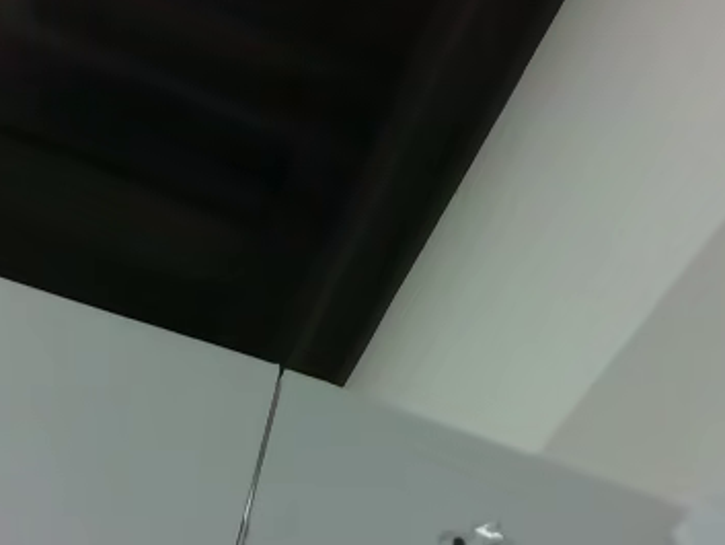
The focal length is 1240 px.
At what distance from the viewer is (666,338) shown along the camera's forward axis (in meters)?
1.45

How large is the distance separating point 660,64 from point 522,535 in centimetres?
97.4

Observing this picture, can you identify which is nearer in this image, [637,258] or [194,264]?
[637,258]

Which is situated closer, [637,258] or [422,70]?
[637,258]

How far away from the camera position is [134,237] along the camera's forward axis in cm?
318.8

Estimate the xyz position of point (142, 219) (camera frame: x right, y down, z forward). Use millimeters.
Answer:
(-557, -137, 3137)

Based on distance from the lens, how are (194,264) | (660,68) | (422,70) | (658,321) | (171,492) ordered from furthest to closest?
(194,264) > (422,70) > (660,68) > (658,321) > (171,492)

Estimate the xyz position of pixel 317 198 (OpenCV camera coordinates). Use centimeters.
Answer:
(-10.8, -17.7, 299.3)

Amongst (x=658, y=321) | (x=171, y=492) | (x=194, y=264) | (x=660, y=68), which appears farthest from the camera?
(x=194, y=264)

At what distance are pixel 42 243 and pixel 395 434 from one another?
2.38 meters

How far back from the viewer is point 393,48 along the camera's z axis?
8.732 feet

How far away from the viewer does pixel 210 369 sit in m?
1.01

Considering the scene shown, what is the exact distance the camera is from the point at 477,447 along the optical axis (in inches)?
42.01

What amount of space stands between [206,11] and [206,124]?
30.4cm

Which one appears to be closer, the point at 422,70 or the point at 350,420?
the point at 350,420

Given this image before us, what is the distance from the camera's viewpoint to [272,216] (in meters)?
3.06

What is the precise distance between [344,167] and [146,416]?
199.3 cm

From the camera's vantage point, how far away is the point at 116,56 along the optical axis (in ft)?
9.17

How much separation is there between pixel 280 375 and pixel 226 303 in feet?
7.49

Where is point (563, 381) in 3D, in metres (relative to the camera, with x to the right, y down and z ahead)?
(0.272, 0.148, 1.704)

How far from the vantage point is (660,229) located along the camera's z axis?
158.0 centimetres

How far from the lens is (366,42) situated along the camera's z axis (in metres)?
2.67

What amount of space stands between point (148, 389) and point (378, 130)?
6.272ft
